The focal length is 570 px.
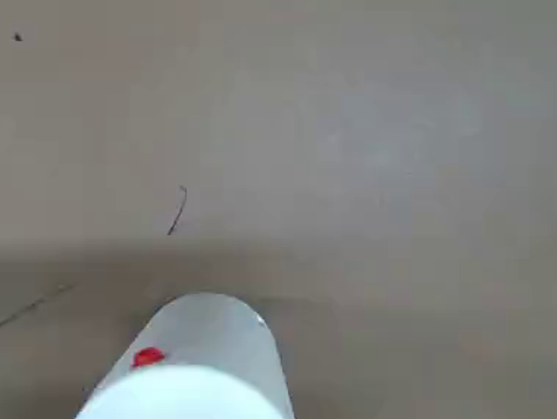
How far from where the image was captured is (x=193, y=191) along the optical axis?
22.4cm

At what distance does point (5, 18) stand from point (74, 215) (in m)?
0.08

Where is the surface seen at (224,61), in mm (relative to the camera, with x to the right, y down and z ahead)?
(-22, -58, 224)

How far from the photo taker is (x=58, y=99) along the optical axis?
0.721 ft

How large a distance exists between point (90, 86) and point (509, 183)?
169 mm

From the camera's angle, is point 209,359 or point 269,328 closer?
point 209,359

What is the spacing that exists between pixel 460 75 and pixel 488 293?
0.282 feet

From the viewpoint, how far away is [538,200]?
0.763ft

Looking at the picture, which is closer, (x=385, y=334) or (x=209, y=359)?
(x=209, y=359)

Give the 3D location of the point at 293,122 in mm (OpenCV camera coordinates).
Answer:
(5, -34, 226)

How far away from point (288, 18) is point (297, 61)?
1.7 centimetres

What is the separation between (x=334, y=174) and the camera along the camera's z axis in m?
0.23

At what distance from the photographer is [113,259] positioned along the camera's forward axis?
0.22 m

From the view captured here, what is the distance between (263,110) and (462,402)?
0.14m

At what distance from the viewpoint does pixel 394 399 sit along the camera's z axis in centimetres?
23.0

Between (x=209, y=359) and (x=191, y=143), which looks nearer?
(x=209, y=359)

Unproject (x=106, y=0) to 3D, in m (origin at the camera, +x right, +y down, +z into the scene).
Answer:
(-0.067, -0.082, 0.221)

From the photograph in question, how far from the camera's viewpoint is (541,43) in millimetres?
232

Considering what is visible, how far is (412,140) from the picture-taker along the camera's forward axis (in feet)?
0.75

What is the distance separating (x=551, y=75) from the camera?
0.762 ft

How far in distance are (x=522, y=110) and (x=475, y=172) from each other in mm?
30
